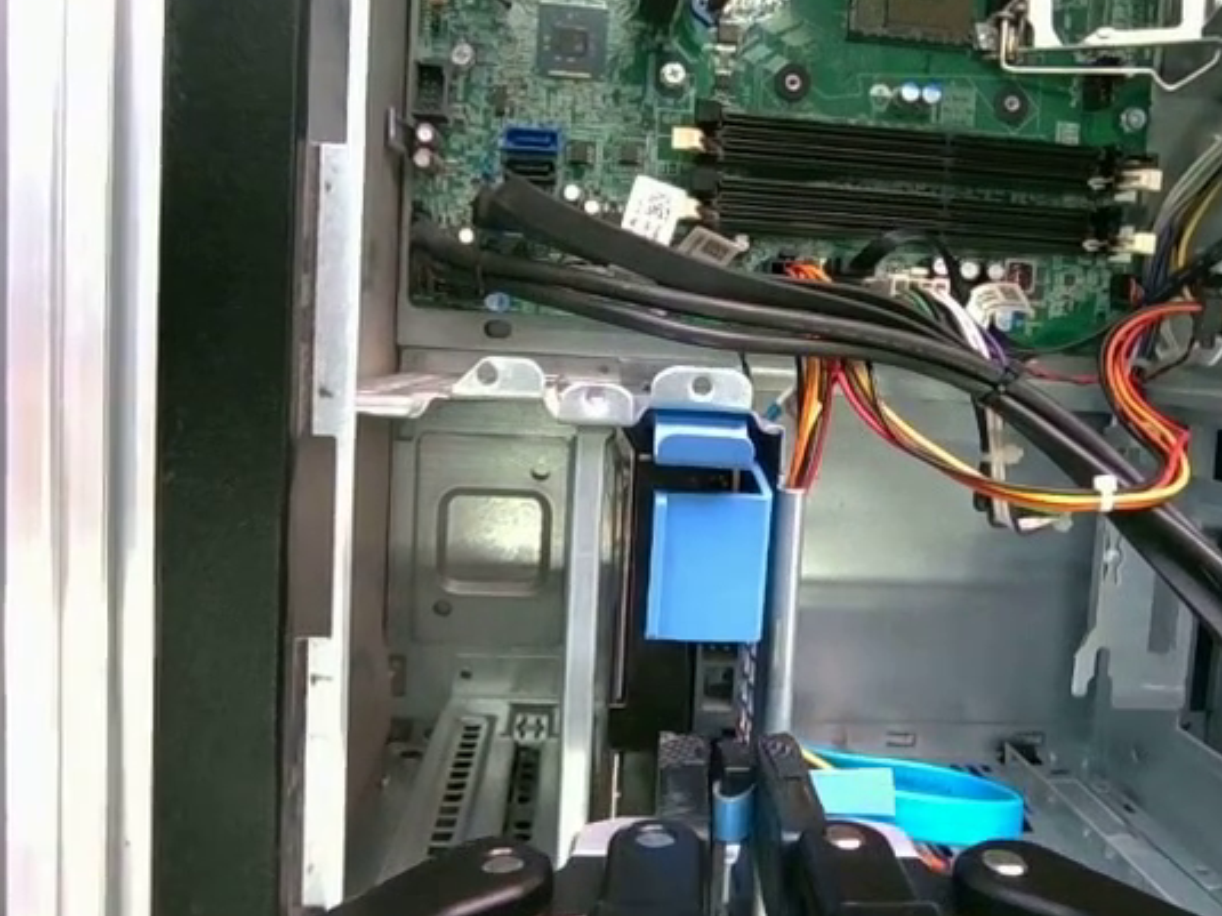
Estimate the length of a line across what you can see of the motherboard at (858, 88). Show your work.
Real span ~ 24.3 cm
Endpoints: (411, 70), (1146, 101)
Apparent span = sqrt((1146 - 411)**2 + (101 - 70)**2) = 736 px
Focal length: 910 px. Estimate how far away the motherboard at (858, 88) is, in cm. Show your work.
Distance from the camera = focal length * real span / apparent span = 910 * 24.3 / 736 = 30.0 cm
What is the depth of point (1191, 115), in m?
0.318
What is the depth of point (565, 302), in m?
0.226
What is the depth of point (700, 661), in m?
0.163
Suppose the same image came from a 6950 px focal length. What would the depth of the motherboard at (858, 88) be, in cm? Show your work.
Distance from the camera = focal length * real span / apparent span = 6950 * 24.3 / 736 = 229.5 cm
